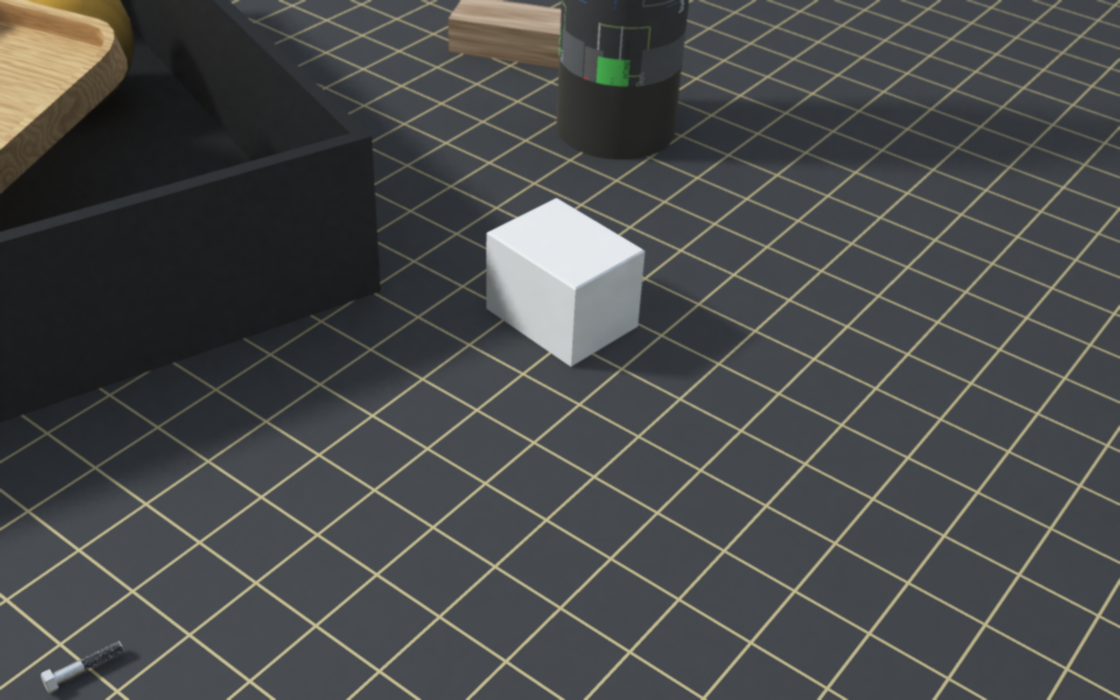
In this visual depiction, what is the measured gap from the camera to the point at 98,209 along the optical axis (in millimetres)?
475

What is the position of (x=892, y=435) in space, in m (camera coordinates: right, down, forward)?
(0.126, 0.032, 0.511)

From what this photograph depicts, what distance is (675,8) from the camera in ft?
2.027

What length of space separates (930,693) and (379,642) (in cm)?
17.3

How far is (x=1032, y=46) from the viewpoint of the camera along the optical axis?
2.530 feet

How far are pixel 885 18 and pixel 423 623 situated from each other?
513 mm

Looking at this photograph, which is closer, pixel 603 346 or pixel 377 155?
pixel 603 346

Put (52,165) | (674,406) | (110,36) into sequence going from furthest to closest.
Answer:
(52,165), (110,36), (674,406)

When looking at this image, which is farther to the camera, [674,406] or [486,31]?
[486,31]

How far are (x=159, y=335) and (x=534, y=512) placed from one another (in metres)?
0.163

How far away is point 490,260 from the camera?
54.4 cm

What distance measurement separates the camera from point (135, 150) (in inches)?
25.27

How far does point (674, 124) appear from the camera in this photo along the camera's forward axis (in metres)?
0.668

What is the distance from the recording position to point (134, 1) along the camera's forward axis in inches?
28.22

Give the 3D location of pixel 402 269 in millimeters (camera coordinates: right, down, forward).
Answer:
(-68, -34, 581)

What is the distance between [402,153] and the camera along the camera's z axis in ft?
2.148

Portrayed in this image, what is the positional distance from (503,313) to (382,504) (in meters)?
0.113
